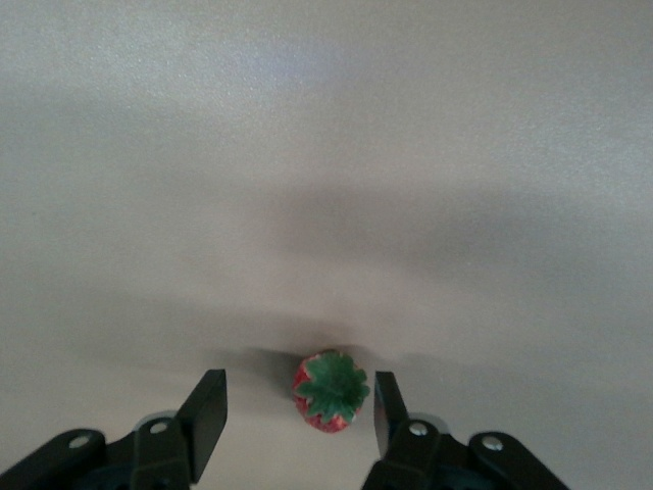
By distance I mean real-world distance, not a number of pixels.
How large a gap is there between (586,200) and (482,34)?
0.253 feet

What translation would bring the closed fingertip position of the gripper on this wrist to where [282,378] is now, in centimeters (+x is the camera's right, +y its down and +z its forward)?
(-1.1, 0.0, 1.6)

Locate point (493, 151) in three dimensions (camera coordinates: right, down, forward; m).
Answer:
(0.064, -0.037, 0.154)

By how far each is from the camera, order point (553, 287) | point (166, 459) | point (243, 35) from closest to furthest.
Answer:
point (166, 459), point (243, 35), point (553, 287)

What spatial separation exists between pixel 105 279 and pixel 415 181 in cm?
13.8

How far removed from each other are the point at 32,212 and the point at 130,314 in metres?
0.058

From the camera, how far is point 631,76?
14.6 centimetres

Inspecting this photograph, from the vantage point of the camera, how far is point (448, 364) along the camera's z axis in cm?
17.6

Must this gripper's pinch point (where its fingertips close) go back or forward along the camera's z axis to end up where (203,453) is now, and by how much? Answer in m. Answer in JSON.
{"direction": "back", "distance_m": 0.036}

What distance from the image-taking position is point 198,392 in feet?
0.447

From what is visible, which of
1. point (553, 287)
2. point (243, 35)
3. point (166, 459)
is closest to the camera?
point (166, 459)

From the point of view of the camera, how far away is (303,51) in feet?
0.481

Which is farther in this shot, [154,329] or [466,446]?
[154,329]

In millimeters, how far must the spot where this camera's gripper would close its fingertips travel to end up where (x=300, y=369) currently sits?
9

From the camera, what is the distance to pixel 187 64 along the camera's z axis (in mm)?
149

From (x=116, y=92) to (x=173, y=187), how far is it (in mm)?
41

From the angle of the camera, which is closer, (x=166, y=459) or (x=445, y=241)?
(x=166, y=459)

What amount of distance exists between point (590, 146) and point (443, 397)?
0.122m

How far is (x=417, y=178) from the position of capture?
0.515ft

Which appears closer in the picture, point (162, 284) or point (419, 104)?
point (419, 104)

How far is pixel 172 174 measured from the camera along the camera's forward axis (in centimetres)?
15.9

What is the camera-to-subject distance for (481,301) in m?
0.168

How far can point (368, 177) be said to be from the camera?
15.7cm

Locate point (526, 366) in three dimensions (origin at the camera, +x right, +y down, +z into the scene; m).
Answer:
(0.088, 0.054, 0.175)

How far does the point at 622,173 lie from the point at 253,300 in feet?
0.520

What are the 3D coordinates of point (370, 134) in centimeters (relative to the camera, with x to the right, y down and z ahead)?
(1.6, -4.4, 15.3)

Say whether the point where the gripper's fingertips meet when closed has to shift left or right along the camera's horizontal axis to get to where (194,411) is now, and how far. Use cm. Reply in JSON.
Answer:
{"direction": "left", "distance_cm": 3.2}
